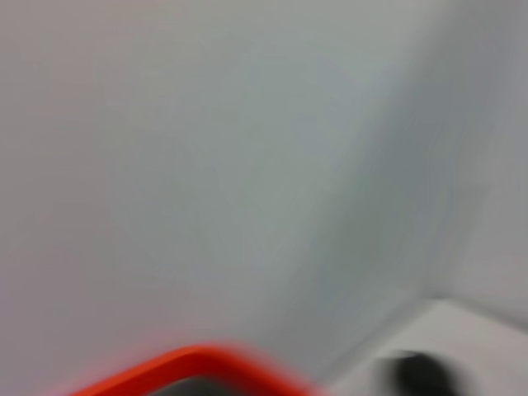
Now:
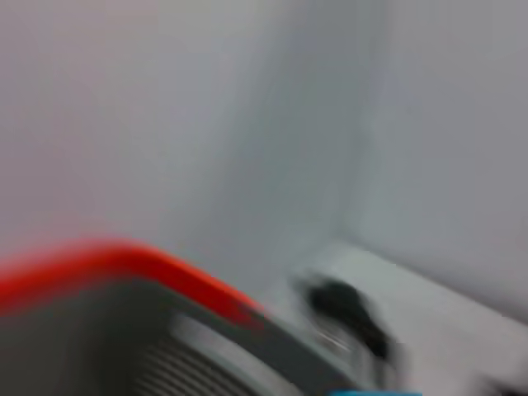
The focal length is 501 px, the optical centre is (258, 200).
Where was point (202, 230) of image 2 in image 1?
[277, 314]
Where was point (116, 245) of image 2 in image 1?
[192, 346]
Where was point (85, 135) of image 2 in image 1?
[156, 244]
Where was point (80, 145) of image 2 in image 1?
[152, 254]
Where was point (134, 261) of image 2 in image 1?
[211, 364]
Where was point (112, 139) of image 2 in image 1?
[182, 242]
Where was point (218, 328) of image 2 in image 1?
out of view
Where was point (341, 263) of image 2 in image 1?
[426, 325]
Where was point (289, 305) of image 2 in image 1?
[375, 380]
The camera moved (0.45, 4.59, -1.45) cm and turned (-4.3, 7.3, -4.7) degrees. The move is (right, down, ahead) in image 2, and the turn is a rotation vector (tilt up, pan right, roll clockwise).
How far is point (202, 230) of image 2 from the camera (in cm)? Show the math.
In image 1: (277, 314)
Lens distortion: small
Without the rotation = (277, 314) rotated by (4.3, -7.3, 4.7) degrees = (205, 274)
Disparity in y = 274 - 230 = 44 px
Pixels from centre = 274 - 200 = 74 px
Depth = (focal length * move down - pixels from centre * move ahead) / disparity = (501 * 4.59 - 74 * (-1.45)) / 44 = (2299.59 - (-107.3)) / 44 = 2406.89 / 44 = 54.7 cm
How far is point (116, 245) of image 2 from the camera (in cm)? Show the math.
In image 1: (192, 346)
Lens distortion: small
Without the rotation = (192, 346) rotated by (4.3, -7.3, 4.7) degrees = (117, 301)
Disparity in y = 301 - 245 = 56 px
Pixels from centre = 301 - 200 = 101 px
Depth = (focal length * move down - pixels from centre * move ahead) / disparity = (501 * 4.59 - 101 * (-1.45)) / 56 = (2299.59 - (-146.45)) / 56 = 2446.04 / 56 = 43.7 cm
